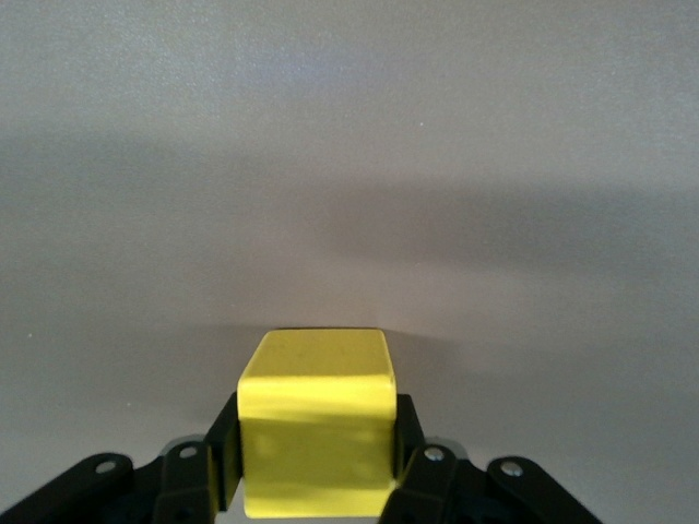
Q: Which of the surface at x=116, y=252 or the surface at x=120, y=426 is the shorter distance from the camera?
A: The surface at x=116, y=252.
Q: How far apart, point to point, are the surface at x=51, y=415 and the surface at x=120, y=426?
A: About 3.3 centimetres.
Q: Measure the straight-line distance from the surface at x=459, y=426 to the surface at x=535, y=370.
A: About 4.2 centimetres.
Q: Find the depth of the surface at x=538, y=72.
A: About 14.4 centimetres.
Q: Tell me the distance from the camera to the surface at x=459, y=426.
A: About 18.9 centimetres.
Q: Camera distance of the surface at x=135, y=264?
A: About 17.4 centimetres.
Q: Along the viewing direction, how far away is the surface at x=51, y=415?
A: About 20.0 centimetres.
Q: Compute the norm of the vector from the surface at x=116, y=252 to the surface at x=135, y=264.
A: About 0.9 centimetres.
